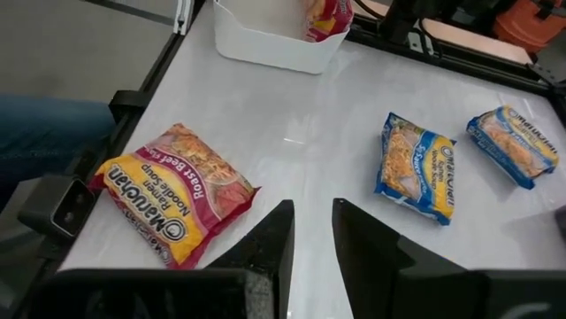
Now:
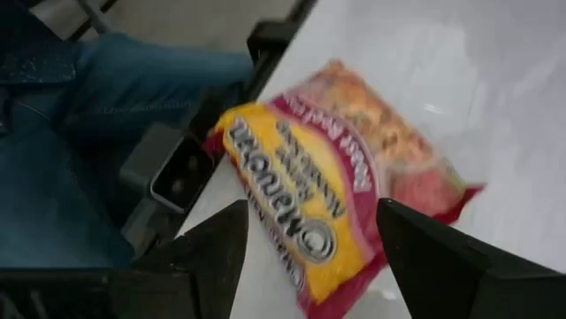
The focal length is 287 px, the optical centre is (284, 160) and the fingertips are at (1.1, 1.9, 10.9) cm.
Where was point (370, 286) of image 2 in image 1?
[206, 248]
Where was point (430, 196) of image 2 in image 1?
[235, 196]
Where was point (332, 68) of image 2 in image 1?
[176, 130]
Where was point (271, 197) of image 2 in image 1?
[144, 210]
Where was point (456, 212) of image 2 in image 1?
[249, 203]
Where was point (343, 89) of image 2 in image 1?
[183, 142]
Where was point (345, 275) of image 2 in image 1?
[193, 245]
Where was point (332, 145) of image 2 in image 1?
[178, 175]
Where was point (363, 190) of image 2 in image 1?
[199, 198]
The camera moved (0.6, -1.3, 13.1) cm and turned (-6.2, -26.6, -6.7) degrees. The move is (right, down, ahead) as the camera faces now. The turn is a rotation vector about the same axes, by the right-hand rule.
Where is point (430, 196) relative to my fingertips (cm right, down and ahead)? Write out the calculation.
Same point in image 1: (235, 196)
Lens distortion: small
With the camera's turn undone = (235, 196) rotated by (6.2, 26.6, 6.7) degrees = (369, 167)
Parallax in x = 369 - 430 = -61 px
Pixels from centre = 369 - 284 = 85 px
Depth = (focal length * move right - pixels from centre * move ahead) / parallax = (287 * 0.6 - 85 * 13.1) / (-61) = (172.2 - 1113.5) / (-61) = -941.3 / (-61) = 15.4 cm
Right of the camera = (x - centre x) * depth / focal length = (430 - 284) * 15.4 / 287 = 7.8 cm
Down from the camera = (y - centre y) * depth / focal length = (196 - 160) * 15.4 / 287 = 1.9 cm
From the fingertips = (right, down, depth) - fingertips = (7.8, 1.9, 15.4) - (1.1, 1.9, 10.9) = (6.7, 0.0, 4.5) cm
Between the fingers? no
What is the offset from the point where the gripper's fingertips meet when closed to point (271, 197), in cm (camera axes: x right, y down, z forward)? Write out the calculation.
Same point in image 1: (144, 210)
Lens distortion: small
With the camera's turn undone = (144, 210) rotated by (6.2, 26.6, 6.7) degrees = (285, 167)
Parallax in y = 167 - 197 = -30 px
Pixels from centre = 167 - 160 = 7 px
Depth = (focal length * move down - pixels from centre * move ahead) / parallax = (287 * (-1.3) - 7 * 13.1) / (-30) = (-373.1 - 91.7) / (-30) = -464.8 / (-30) = 15.5 cm
Right of the camera = (x - centre x) * depth / focal length = (271 - 284) * 15.5 / 287 = -0.7 cm
Down from the camera = (y - centre y) * depth / focal length = (197 - 160) * 15.5 / 287 = 2.0 cm
From the fingertips = (right, down, depth) - fingertips = (-0.7, 2.0, 15.5) - (1.1, 1.9, 10.9) = (-1.8, 0.1, 4.6) cm
Between the fingers? no
